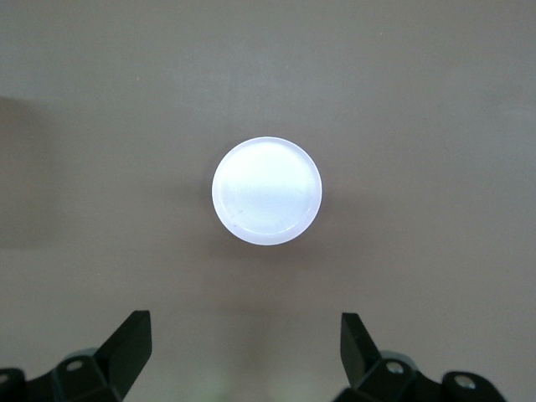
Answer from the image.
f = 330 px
Q: How far left/right must the TCP travel to sit in line with the round white plate at x=266, y=184 in meters?
A: 0.009 to the right
Q: How much up-down offset separates the round white plate at x=266, y=184 from the TCP's approach line in the tool frame in meters?
A: 0.044 up
Q: how far forward along the tool axis is the round white plate at x=266, y=184 relative to the finger tips
(Unit: meters) Leave out the unit.
A: 0.401
